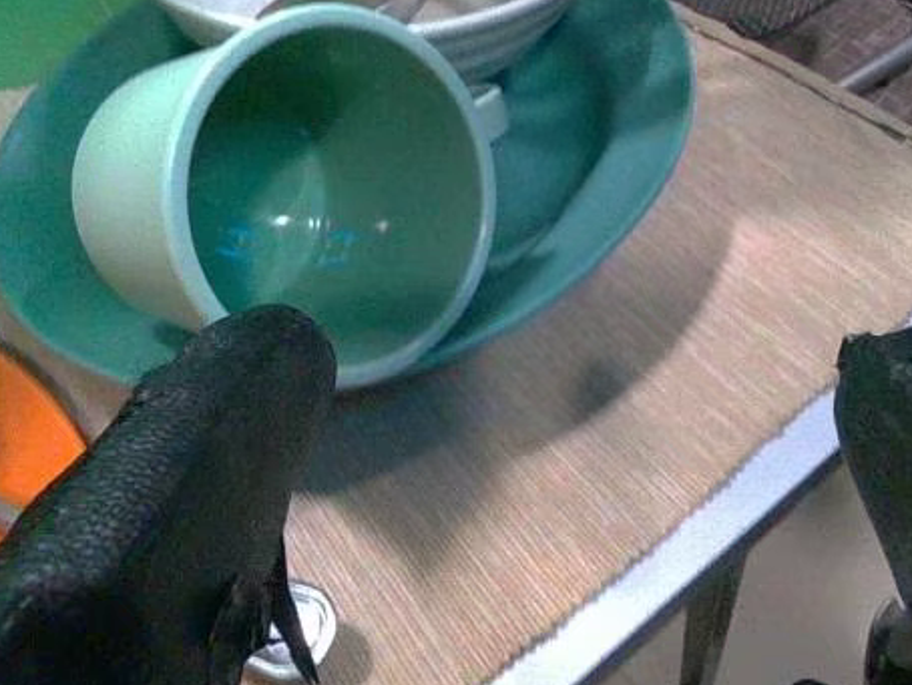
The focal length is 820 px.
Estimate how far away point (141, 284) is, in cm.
18.3
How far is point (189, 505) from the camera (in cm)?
6.4
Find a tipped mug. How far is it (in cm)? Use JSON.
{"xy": [294, 189], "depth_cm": 22.7}
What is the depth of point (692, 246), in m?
0.241
